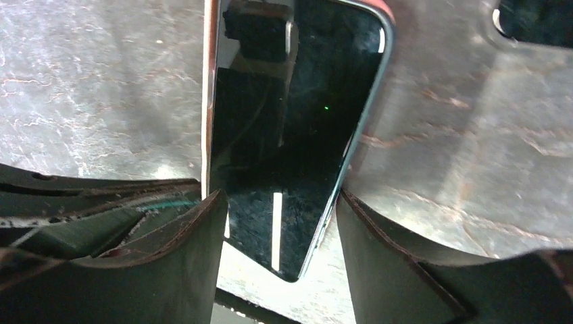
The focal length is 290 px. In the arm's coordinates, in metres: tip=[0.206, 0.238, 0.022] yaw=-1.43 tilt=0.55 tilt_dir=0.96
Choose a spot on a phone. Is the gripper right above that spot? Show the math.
Phone: pixel (297, 52)
Spot straight below the gripper: (282, 195)
Offset right in the picture: about 0.006 m
Offset up in the picture: about 0.070 m
Picture right, in the arm's axes = (cos(yaw), sin(yaw)) = (cos(-1.43), sin(-1.43)) = (0.140, -0.990)
Picture up, in the arm's axes = (-sin(yaw), cos(yaw)) = (0.990, 0.140)
Move = offset right * picture right + offset up * picture up = 0.006 * (0.140, -0.990) + 0.070 * (0.990, 0.140) = (0.070, 0.004) m
Target = tip + move = (0.206, 0.238) + (0.070, 0.004) = (0.276, 0.242) m
Length of the move = sqrt(0.070^2 + 0.004^2) = 0.070 m
Lined up (within 0.02 m)? 0.070 >= 0.02, so no
